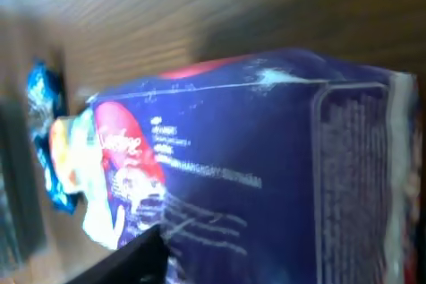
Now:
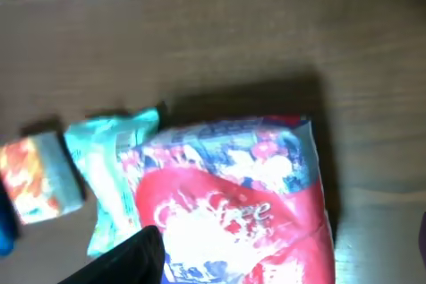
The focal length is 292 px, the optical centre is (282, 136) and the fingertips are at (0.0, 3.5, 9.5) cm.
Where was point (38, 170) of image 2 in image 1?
[63, 147]
